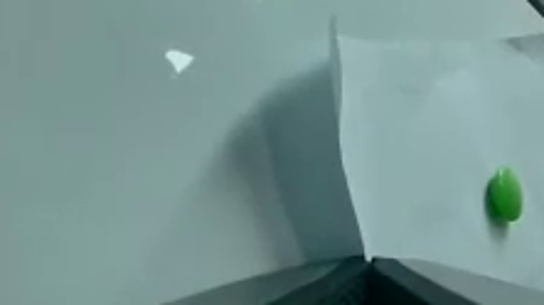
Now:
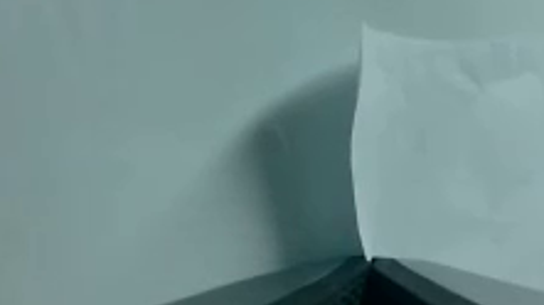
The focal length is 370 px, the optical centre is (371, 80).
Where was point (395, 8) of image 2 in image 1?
[157, 198]
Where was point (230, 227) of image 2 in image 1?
moved
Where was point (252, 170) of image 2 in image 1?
moved
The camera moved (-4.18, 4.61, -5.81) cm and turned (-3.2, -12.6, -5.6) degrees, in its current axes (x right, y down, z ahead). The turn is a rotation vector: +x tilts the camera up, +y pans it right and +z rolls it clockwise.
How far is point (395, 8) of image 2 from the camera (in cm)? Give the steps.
Match in image 1: (157, 198)
Lens distortion: too large to triangulate
Depth ≈ 14.3 cm
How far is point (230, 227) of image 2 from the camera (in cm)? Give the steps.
Match in image 1: it moved, so can't triangulate
Depth ≈ 9.0 cm
